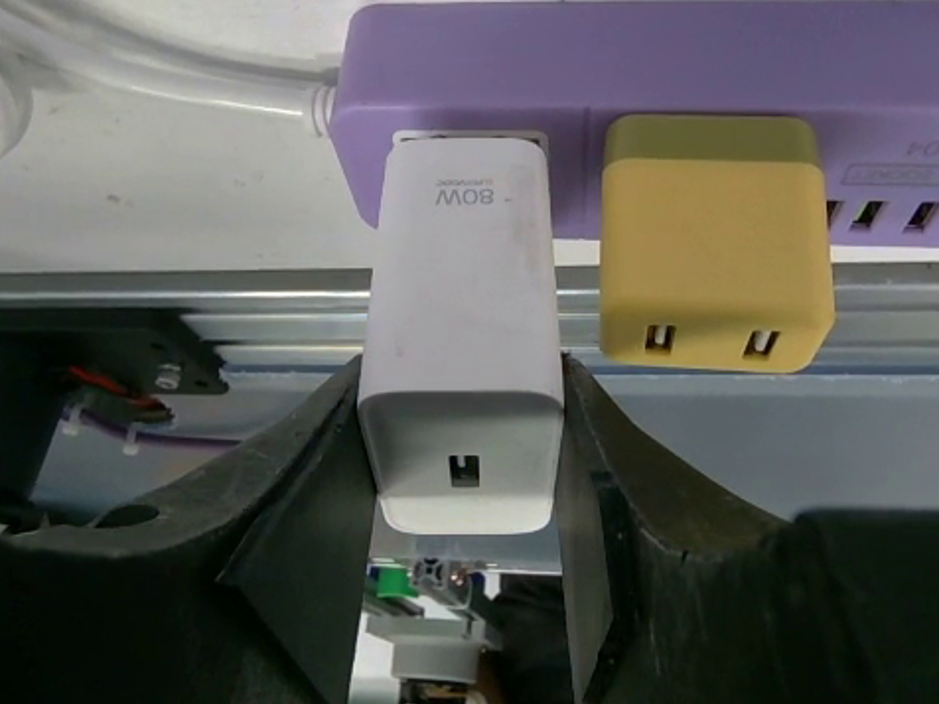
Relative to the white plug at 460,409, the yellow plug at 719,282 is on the right in the image.
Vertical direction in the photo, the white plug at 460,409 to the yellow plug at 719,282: up.
